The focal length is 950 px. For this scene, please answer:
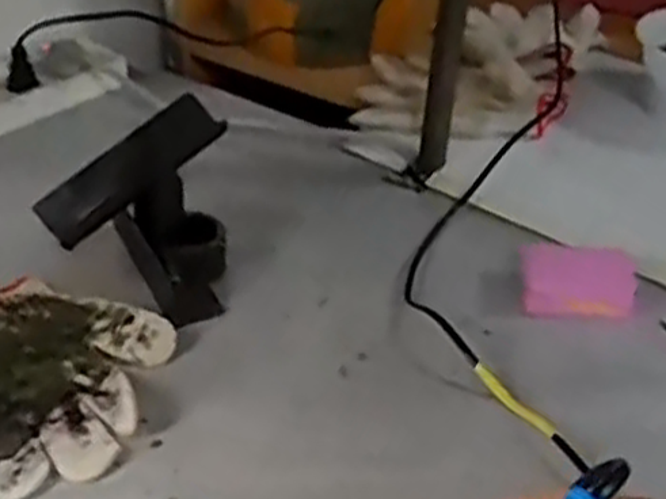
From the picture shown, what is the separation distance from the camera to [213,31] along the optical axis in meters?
1.08

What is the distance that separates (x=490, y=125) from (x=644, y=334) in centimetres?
27.9

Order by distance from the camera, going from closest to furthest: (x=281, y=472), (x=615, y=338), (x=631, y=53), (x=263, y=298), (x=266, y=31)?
(x=281, y=472) → (x=615, y=338) → (x=263, y=298) → (x=266, y=31) → (x=631, y=53)

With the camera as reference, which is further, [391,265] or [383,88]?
[383,88]

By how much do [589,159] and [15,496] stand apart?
0.59m

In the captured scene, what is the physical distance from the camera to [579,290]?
25.97 inches

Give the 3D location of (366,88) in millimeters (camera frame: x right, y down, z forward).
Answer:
(33, -158, 934)

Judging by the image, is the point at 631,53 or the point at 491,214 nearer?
the point at 491,214

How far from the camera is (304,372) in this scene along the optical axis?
2.083 ft

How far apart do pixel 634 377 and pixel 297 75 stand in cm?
56.2

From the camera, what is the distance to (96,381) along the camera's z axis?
1.954 ft

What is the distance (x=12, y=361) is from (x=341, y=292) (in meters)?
0.23

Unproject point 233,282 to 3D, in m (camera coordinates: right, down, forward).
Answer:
(-0.075, 0.025, 0.722)

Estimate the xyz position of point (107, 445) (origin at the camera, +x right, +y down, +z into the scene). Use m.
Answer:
(-0.129, 0.112, 0.549)

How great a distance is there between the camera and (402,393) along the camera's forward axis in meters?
0.60

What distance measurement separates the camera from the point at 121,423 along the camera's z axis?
56.5cm

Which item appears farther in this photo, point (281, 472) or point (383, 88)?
point (383, 88)

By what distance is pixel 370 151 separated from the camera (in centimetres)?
88.1

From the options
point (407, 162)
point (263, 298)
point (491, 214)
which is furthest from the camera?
point (407, 162)

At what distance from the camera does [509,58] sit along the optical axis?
0.98m

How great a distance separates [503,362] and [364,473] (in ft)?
0.45

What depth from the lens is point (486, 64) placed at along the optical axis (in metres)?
0.97

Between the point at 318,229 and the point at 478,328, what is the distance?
192 millimetres
